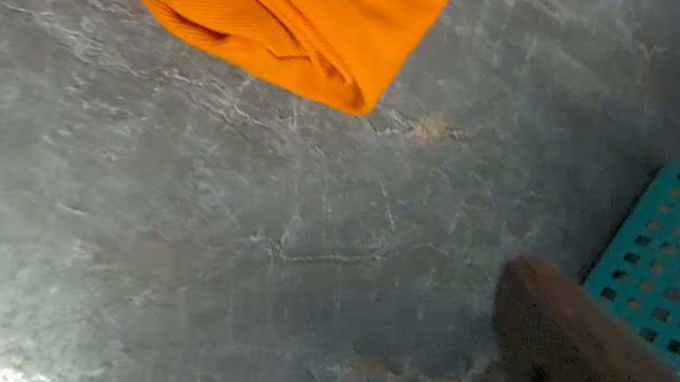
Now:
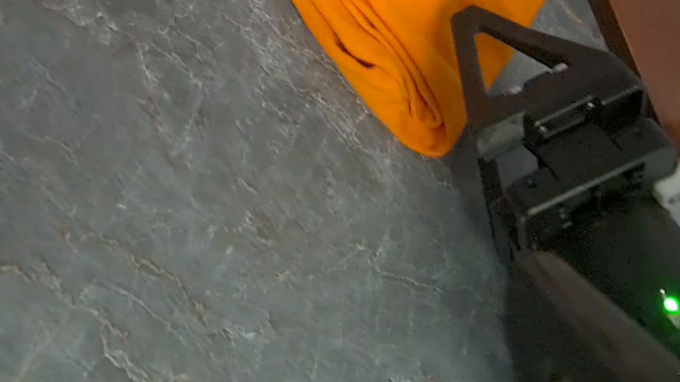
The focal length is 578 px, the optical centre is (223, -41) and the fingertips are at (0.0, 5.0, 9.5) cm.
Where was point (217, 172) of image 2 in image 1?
[22, 206]
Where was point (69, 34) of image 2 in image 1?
out of view
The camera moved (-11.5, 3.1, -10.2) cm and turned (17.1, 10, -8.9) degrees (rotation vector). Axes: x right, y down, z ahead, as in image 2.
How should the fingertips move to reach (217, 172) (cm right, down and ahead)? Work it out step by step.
In image 1: (22, 206)
Lens distortion: small
Without the rotation = (22, 206) rotated by (-17.1, -10, 8.9) degrees = (-223, 431)
Parallax in x = -223 - 217 = -440 px
Pixels from centre = -223 - 223 = -446 px
Depth = (focal length * move right - pixels from centre * move ahead) / parallax = (578 * (-11.5) - (-446) * (-10.2)) / (-440) = (-6647 - 4549.2) / (-440) = -11196.2 / (-440) = 25.4 cm
Right of the camera ≈ -0.3 cm
Down from the camera ≈ 8.8 cm
From the fingertips = (right, down, depth) - fingertips = (-0.3, 8.8, 25.4) - (0.0, 5.0, 9.5) = (-0.3, 3.8, 15.9) cm
Would closing now pinch that exact spot? no
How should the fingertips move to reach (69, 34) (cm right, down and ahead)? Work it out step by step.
In image 1: out of view, so can't triangulate
Depth by eye ≈ 23.4 cm
Right of the camera ≈ -6.3 cm
Down from the camera ≈ 2.9 cm
From the fingertips = (right, down, depth) - fingertips = (-6.3, 2.9, 23.4) - (0.0, 5.0, 9.5) = (-6.3, -2.1, 13.9) cm
Would closing now pinch that exact spot? no
